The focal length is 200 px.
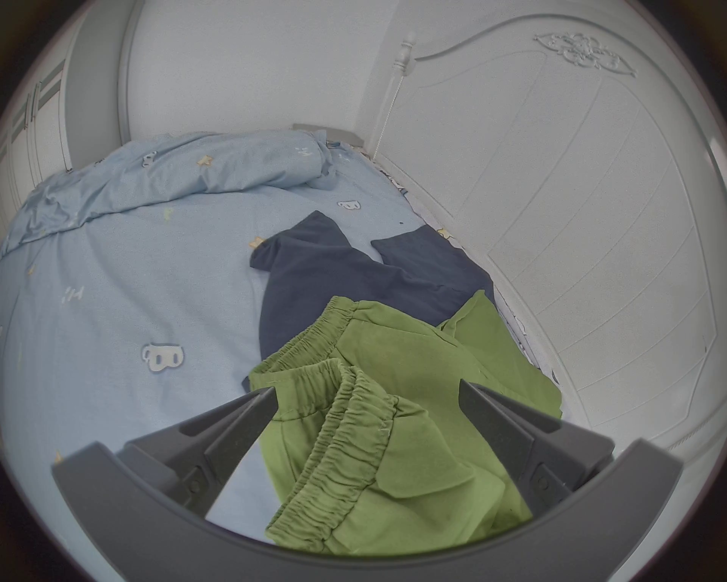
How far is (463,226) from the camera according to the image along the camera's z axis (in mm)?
435

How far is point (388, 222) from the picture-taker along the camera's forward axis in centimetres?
41.6

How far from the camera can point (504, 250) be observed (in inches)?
13.56

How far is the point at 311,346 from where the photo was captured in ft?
0.586

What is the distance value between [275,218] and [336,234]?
11.7 cm

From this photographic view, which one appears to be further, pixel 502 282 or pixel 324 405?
pixel 502 282

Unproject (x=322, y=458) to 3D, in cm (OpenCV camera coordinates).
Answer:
(-2.1, 8.8, 8.3)

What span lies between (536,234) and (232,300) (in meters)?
0.492

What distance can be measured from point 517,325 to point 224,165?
2.197 ft

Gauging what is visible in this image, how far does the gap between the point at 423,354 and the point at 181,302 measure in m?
0.282

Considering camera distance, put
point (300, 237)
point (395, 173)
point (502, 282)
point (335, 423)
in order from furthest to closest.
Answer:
point (395, 173)
point (502, 282)
point (300, 237)
point (335, 423)

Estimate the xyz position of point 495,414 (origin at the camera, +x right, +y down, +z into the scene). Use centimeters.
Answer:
(5.5, 5.1, 6.3)

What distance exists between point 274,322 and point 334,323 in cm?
6.5

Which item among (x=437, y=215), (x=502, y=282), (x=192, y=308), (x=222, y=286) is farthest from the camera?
(x=437, y=215)

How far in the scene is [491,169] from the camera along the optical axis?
0.333m

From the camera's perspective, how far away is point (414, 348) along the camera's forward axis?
0.640 feet

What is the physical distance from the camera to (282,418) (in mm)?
105

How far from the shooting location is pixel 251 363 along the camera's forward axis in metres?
0.174

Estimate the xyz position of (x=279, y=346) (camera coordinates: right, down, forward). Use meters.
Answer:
(-0.082, 0.055, 0.182)

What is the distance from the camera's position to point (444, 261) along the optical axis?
0.377m

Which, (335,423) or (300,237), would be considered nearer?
(335,423)

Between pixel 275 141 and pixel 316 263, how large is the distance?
0.409 metres
